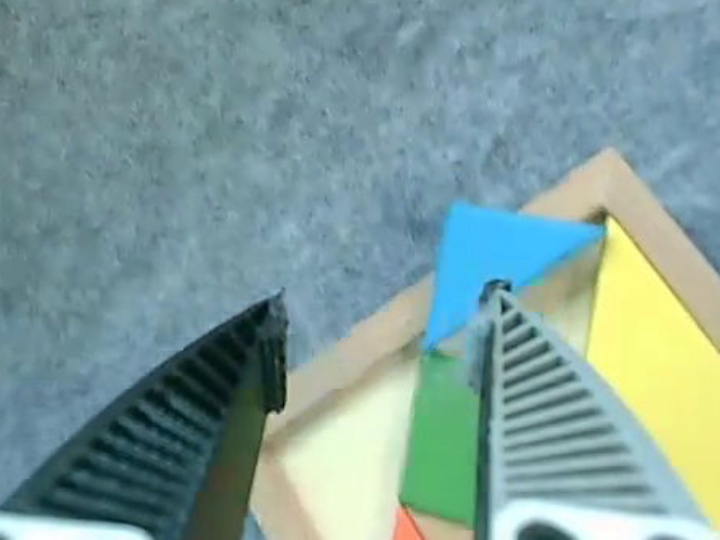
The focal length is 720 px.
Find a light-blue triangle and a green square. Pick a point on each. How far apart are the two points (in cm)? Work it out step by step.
Light-blue triangle: pixel (489, 245), depth ≈ 16.3 cm
Green square: pixel (437, 486), depth ≈ 16.5 cm
Gap across the image ≈ 5.6 cm
Depth gap = 16.5 − 16.3 = 0.2 cm
Distance = √(gap across the image² + depth gap²) = √(5.6² + 0.2²) = 5.6 cm
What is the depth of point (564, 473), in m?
0.084
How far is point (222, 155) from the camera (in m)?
0.201
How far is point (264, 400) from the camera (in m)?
0.122
